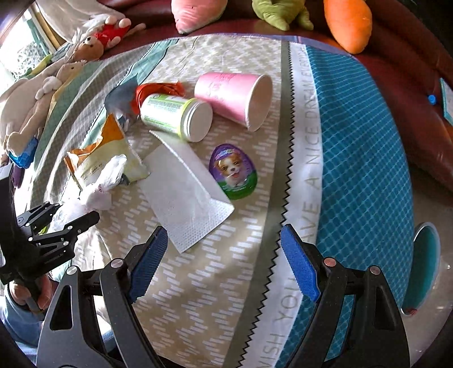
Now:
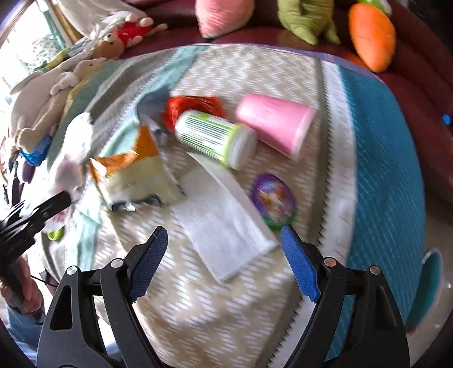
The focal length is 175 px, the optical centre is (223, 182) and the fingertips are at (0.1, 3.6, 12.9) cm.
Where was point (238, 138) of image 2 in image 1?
[189, 110]
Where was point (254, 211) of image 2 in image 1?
[212, 179]
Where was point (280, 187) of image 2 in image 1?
[236, 153]
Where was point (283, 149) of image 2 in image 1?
[237, 118]
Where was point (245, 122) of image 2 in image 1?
[200, 98]
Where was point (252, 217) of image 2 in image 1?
[210, 185]
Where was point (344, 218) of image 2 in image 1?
[312, 184]
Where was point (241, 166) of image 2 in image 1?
[197, 137]
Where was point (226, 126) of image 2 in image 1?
[180, 101]
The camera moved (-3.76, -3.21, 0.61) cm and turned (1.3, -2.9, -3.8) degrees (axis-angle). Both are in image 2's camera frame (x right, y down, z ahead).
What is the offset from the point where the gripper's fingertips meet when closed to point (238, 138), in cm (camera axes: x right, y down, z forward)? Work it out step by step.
Match in image 1: (189, 110)
Lens distortion: small
Corrected for the turn = (189, 110) rotated by (-1.3, 2.9, 3.8) degrees = (203, 113)
Parallax in x = 203 - 238 = -35 px
Pixels from centre = 203 - 223 = -20 px
Depth = (focal length * move right - pixels from centre * move ahead) / parallax = (175 * (-3.76) - (-20) * 0.61) / (-35) = (-658 - (-12.2)) / (-35) = -645.8 / (-35) = 18.5 cm
Right of the camera = (x - centre x) * depth / focal length = (238 - 223) * 18.5 / 175 = 1.6 cm
Down from the camera = (y - centre y) * depth / focal length = (138 - 182) * 18.5 / 175 = -4.7 cm
Offset = (right, down, depth) - fingertips = (1.6, -4.7, 18.5) - (0.1, 3.6, 12.9) = (1.5, -8.3, 5.6) cm
Between the fingers? no
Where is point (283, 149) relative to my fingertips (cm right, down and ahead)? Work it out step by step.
Match in image 1: (237, 118)
Lens distortion: too large to triangulate
Estimated depth ~ 18.7 cm
Right of the camera ~ 6.8 cm
Down from the camera ~ -3.8 cm
Offset = (right, down, depth) - fingertips = (6.8, -3.8, 18.7) - (0.1, 3.6, 12.9) = (6.7, -7.4, 5.8) cm
Between the fingers? no
